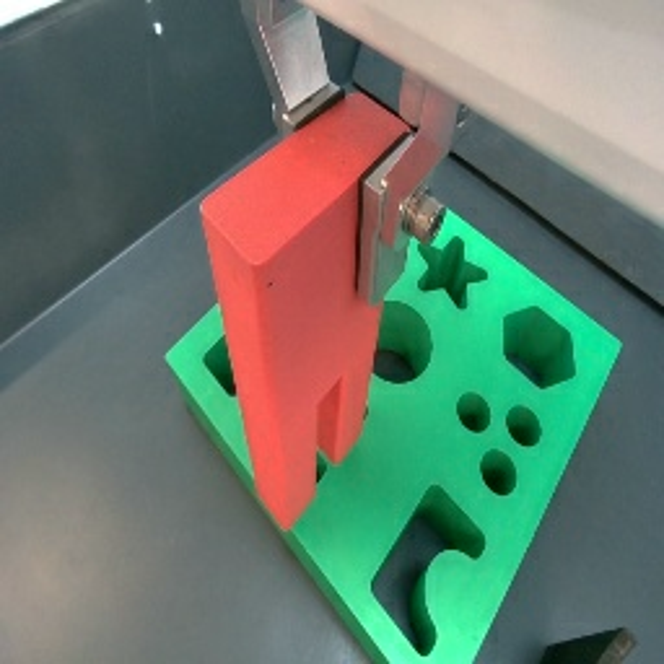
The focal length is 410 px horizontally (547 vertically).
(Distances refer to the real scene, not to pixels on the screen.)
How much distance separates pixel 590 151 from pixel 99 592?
1.010 feet

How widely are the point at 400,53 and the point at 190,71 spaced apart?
35.2 centimetres

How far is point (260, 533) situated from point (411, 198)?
0.731 ft

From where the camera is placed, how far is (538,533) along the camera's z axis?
0.276m

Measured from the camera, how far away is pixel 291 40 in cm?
11.1

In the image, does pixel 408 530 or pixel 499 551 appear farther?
pixel 408 530

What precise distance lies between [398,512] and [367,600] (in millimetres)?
40

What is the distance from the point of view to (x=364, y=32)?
8.8 cm

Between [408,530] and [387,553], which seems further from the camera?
[408,530]

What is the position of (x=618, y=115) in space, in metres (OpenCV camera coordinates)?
(0.045, -0.025, 0.061)

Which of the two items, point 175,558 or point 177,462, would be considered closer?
point 175,558

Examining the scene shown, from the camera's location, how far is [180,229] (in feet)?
1.313

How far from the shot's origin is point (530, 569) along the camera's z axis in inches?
10.48

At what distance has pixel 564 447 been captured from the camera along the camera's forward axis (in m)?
0.251

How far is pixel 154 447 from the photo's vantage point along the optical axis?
0.302m

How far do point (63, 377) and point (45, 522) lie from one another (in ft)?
0.292

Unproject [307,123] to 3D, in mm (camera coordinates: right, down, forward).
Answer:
(-5, -45, 117)

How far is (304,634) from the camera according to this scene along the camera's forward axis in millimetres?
250

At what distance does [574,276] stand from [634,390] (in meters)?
0.092

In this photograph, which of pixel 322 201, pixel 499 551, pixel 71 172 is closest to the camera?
pixel 322 201

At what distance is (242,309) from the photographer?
112 millimetres

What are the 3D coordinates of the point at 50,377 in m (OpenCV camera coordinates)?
(-0.223, 0.028, 0.327)

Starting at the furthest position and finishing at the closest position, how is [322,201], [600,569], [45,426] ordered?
[45,426]
[600,569]
[322,201]
